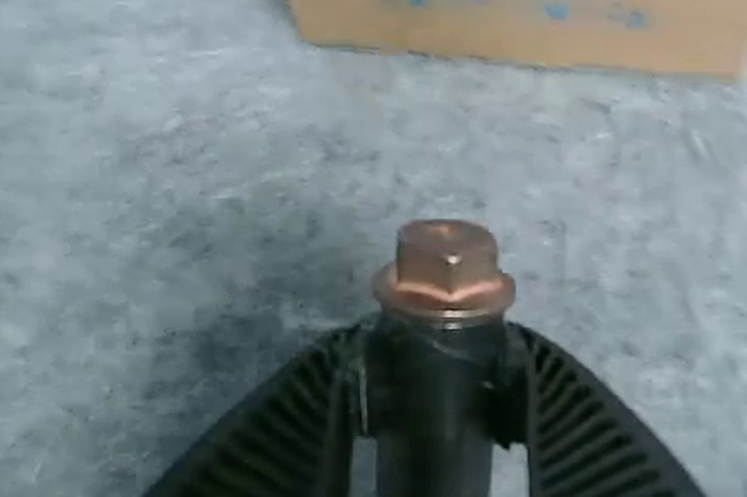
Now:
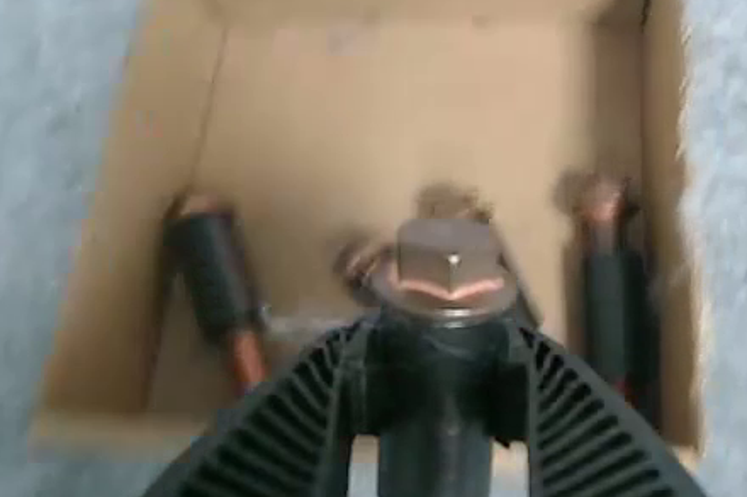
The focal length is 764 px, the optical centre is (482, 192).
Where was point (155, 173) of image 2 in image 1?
out of view
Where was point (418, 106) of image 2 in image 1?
out of view
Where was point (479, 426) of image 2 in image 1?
on the gripper
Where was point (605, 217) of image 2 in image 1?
out of view
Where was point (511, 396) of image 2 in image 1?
on the gripper
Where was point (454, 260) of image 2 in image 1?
moved
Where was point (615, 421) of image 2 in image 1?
on the gripper
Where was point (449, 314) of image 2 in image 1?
moved
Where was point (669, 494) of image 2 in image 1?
on the gripper
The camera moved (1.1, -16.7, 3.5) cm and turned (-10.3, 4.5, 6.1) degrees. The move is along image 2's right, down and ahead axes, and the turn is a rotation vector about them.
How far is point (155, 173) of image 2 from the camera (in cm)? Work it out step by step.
Same point in image 1: out of view, so can't triangulate
Depth by eye: about 23.1 cm
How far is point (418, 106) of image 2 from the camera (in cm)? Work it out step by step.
Same point in image 1: out of view, so can't triangulate
Depth by eye: about 26.5 cm
